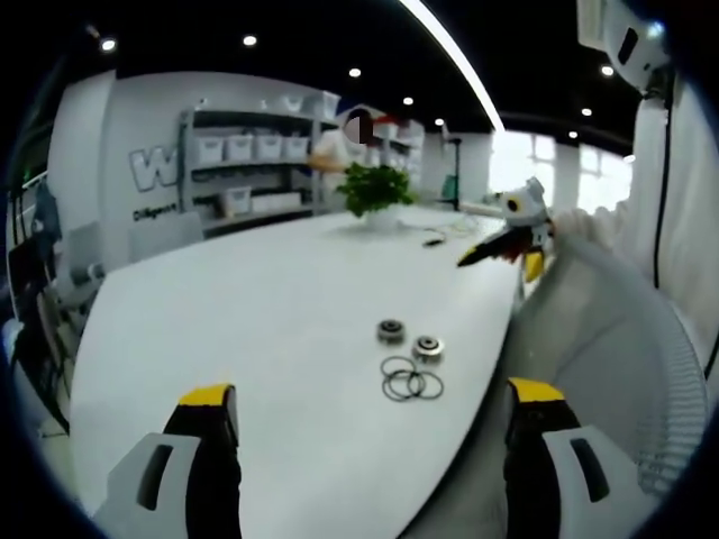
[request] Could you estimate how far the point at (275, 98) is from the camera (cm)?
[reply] 186.2 cm
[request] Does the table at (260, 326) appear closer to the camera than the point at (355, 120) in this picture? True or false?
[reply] true
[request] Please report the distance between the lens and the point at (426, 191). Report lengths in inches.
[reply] 183.5 in
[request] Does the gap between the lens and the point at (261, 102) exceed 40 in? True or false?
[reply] true
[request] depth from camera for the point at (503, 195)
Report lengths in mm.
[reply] 337 mm
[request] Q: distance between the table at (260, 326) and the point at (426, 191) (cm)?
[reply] 489.4 cm
